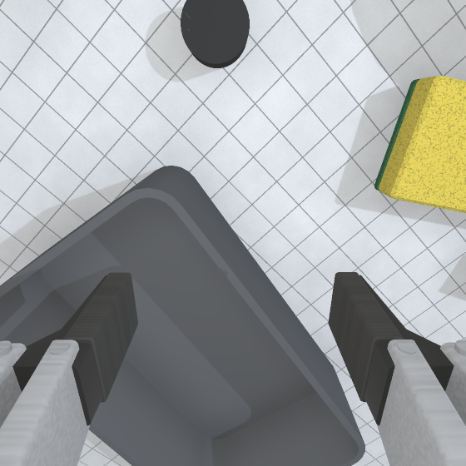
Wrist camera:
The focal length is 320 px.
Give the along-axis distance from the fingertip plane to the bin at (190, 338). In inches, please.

4.0 in

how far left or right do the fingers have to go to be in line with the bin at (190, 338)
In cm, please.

left 3.4 cm

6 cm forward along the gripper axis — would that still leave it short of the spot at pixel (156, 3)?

yes

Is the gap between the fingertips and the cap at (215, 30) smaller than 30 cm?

yes

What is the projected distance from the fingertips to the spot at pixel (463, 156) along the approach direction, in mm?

84 mm

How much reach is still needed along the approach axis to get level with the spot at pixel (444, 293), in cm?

10.7 cm

